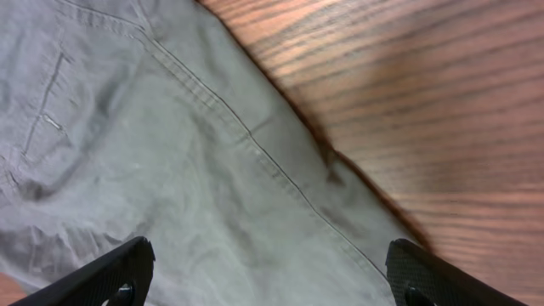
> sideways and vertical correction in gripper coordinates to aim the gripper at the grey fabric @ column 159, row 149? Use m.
0.095 m to the left, 0.024 m down
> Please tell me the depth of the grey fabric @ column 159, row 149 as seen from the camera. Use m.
Around 0.234 m
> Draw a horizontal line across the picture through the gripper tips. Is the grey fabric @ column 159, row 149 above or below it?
Above
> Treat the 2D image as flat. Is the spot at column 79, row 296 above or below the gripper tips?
Below
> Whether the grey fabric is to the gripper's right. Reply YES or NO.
NO
